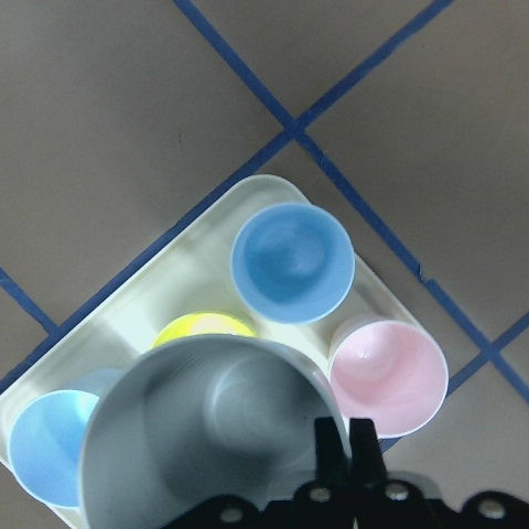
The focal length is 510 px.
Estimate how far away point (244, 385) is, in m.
0.23
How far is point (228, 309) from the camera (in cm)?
38.2
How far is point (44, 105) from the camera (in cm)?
36.4
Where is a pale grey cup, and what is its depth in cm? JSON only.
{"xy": [203, 442], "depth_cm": 20.9}
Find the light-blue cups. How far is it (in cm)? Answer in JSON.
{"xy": [49, 446], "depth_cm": 31.7}
